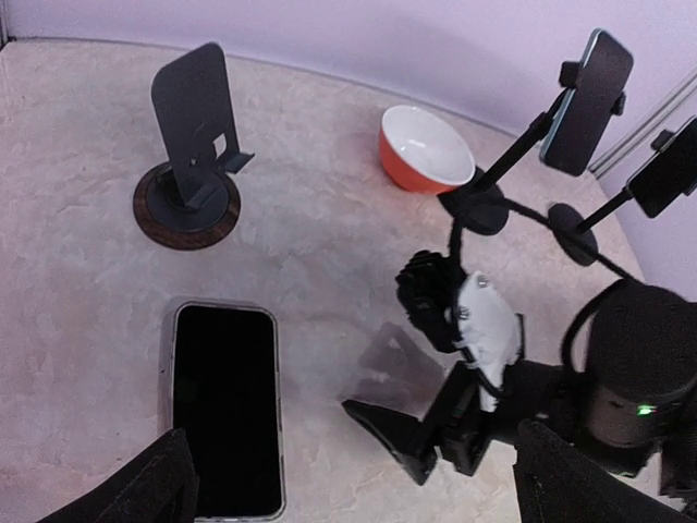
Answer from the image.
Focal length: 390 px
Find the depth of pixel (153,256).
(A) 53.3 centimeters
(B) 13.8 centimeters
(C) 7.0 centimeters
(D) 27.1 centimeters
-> D
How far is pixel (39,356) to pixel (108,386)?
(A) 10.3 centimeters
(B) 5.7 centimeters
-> B
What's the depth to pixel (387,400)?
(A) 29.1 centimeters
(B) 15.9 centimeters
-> A
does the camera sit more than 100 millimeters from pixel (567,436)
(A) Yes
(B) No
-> A
